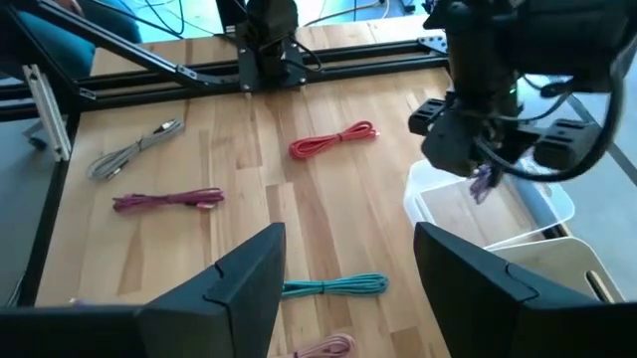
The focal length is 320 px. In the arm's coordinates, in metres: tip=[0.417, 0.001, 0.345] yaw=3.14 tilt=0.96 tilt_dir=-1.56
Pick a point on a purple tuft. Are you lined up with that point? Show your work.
Purple tuft: pixel (482, 183)
Where the gripper would land, going straight down: (338, 355)
Gap right in the picture ≈ 0.180 m
Gap up in the picture ≈ 0.177 m
Picture right, in the arm's axes = (cos(yaw), sin(yaw)) = (cos(3.14), sin(3.14)) = (-1.000, 0.002)
Picture up, in the arm's axes = (-sin(yaw), cos(yaw)) = (-0.002, -1.000)
Move = gap right × picture right + gap up × picture up = 0.180 × (-1.000, 0.002) + 0.177 × (-0.002, -1.000) = (-0.180, -0.177) m
Target = tip + move = (0.417, 0.001) + (-0.180, -0.177) = (0.237, -0.176) m
Distance to move = √((-0.180)² + (-0.177)²) = 0.252 m
Lined up (within 0.02 m)? 0.252 ≥ 0.02, so no
